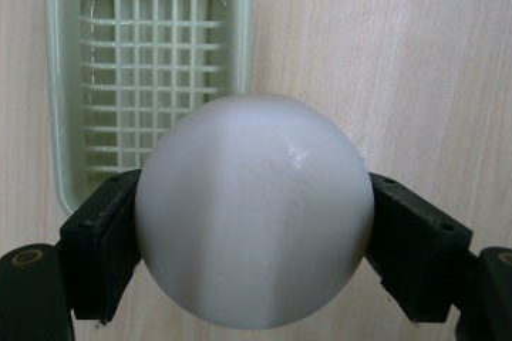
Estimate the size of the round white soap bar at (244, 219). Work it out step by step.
Physical span ≈ 6.1 cm
Edges: (169, 295), (336, 129)
Apparent span = √((336 - 169)² + (295 - 129)²) = 235 px
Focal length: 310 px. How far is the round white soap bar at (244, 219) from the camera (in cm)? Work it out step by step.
Distance from the camera = focal length × physical span / apparent span = 310 × 6.1 / 235 = 8.0 cm
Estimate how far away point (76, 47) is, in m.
0.136
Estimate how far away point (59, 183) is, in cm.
14.0
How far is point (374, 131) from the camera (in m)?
0.160
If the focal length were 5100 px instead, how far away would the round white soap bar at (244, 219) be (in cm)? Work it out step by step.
Distance from the camera = focal length × physical span / apparent span = 5100 × 6.1 / 235 = 132.4 cm
